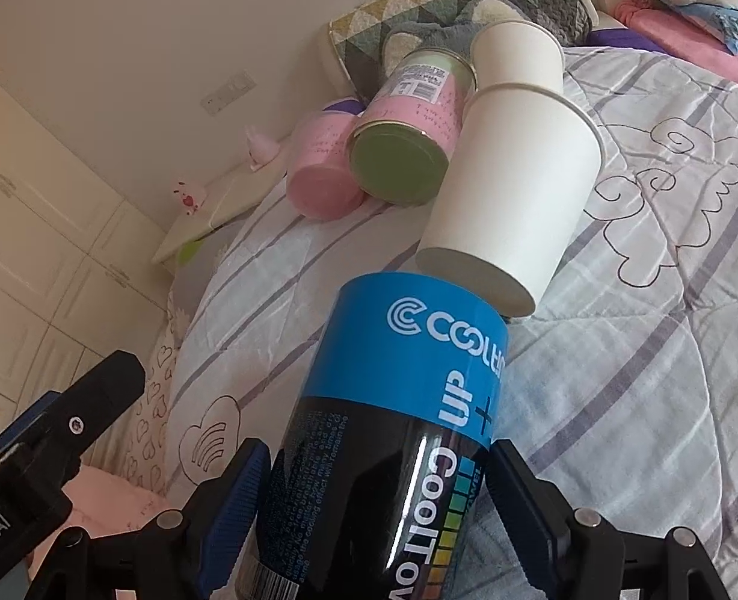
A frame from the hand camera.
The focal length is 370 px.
Operator: Is the spot at pixel column 397, row 160 more than 10 centimeters from where the picture was taken? Format: JSON
Robot: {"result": true}
Operator: depth of the spot at pixel column 583, row 487
Measure in cm. Roughly is fine. Format: JSON
Robot: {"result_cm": 10}
Operator: Give the depth of the spot at pixel column 382, row 452 relative to the camera. Measure in cm. Roughly is fine. Format: JSON
Robot: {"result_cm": 8}
Operator: Distance, the spot at pixel column 138, row 195 to the spot at pixel column 568, row 187 in cm? Roughly is fine. Format: JSON
Robot: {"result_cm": 205}
